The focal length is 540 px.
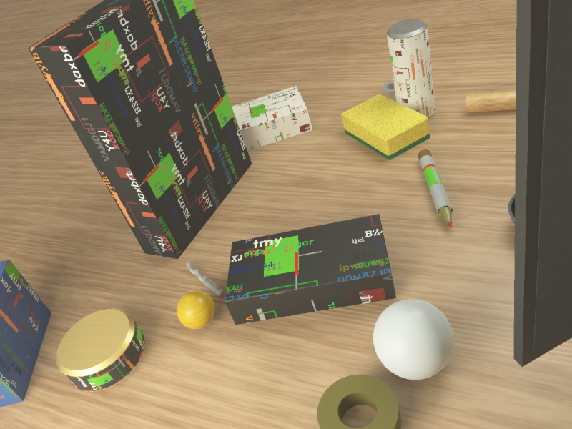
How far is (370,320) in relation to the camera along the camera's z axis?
0.530 metres

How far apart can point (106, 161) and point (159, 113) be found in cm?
8.1

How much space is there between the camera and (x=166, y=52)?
0.625 m

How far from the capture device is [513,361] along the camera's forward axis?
459 mm

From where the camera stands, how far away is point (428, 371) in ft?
1.431

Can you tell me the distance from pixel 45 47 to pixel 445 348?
0.456 m

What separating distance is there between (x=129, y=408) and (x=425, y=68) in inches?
21.77

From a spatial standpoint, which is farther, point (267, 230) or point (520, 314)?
point (267, 230)

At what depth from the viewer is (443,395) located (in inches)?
17.75

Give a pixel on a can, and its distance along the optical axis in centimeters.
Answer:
[412,65], 72.3 centimeters

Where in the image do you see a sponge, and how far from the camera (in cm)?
(386,126), 73.1 cm

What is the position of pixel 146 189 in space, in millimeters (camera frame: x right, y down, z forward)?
(-159, -29, 618)

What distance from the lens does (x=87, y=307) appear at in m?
0.651

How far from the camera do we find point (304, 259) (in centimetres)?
56.4

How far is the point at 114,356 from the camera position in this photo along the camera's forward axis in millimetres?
533

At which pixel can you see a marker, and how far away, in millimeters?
(435,186), 634 millimeters

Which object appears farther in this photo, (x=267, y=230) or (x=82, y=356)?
(x=267, y=230)

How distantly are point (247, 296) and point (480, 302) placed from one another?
0.225 meters

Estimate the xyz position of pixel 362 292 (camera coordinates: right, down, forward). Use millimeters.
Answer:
(75, 77, 537)

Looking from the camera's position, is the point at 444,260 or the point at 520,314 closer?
the point at 520,314
